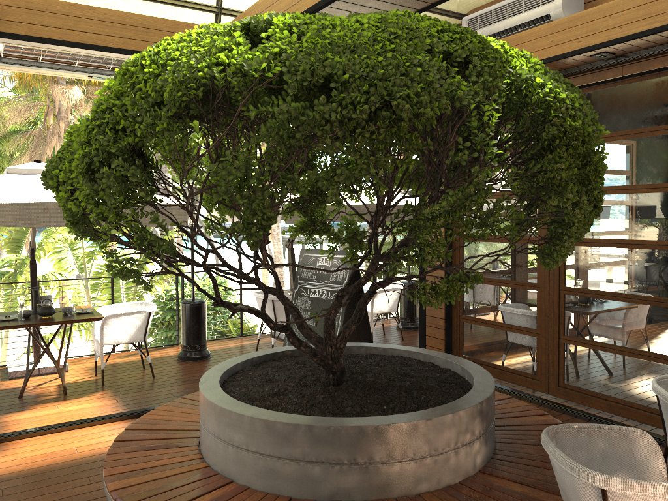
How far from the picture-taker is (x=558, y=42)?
15.1ft

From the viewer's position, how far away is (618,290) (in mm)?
4866

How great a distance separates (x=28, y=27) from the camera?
13.2 ft

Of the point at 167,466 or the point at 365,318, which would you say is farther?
the point at 365,318

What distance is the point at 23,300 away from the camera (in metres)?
5.61

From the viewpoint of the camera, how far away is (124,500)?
8.14 feet

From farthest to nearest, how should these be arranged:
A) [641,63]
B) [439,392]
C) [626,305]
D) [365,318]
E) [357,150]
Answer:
[365,318]
[626,305]
[641,63]
[439,392]
[357,150]

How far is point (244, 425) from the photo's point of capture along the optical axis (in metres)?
2.61

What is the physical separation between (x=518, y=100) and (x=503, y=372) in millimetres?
4289

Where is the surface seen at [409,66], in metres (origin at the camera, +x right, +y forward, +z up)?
(0.25, 1.90, 0.57)

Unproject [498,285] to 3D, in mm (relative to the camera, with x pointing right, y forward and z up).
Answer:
(1696, 5980, -475)

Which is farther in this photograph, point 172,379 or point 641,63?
point 172,379

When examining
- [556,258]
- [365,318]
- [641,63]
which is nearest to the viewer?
[556,258]

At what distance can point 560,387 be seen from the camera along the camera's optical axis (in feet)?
17.6

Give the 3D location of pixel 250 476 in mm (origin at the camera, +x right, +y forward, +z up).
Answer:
(-373, 2596, -1064)

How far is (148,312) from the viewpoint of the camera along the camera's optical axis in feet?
20.2

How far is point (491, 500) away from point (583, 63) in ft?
12.2

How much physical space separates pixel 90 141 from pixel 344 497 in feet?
5.82

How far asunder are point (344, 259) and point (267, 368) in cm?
98

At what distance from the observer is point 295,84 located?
5.99 feet

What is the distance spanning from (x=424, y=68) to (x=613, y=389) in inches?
161

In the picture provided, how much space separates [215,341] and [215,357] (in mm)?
953

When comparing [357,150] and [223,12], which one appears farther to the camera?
[223,12]
